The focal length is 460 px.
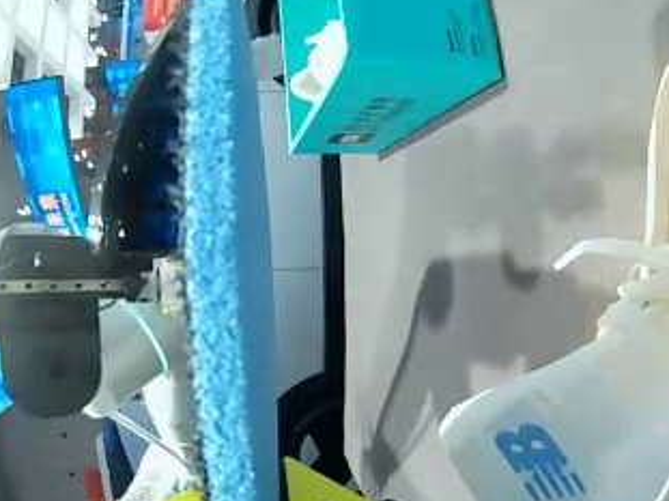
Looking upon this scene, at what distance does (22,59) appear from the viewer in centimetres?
552.6

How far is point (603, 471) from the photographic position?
0.092 meters

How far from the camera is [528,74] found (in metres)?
0.320

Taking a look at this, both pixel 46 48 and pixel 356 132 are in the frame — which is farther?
pixel 46 48

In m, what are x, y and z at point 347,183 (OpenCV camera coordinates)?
(0.027, -0.134, 0.913)

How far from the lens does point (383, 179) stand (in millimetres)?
694

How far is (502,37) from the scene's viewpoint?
345 mm

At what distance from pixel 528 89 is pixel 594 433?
0.970 ft

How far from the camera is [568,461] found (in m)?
0.095

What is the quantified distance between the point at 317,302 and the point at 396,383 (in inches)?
80.78

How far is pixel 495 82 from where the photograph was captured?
36.6 cm

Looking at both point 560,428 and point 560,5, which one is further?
point 560,5

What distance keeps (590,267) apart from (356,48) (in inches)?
8.90

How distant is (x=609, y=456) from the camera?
0.094 meters

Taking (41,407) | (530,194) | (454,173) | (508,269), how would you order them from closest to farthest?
(41,407), (530,194), (508,269), (454,173)

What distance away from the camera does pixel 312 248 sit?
268.8cm

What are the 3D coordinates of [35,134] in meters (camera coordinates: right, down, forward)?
(-4.055, -1.747, 5.216)

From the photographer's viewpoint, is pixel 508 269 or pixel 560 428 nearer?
pixel 560 428

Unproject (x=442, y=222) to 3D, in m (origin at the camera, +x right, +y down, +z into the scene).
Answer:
(0.121, -0.033, 0.502)

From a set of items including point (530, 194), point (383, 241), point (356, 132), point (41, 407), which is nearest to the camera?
point (41, 407)

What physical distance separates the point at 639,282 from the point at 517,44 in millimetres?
265

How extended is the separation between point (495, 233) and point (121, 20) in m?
7.460

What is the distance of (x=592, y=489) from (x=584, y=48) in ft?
0.892
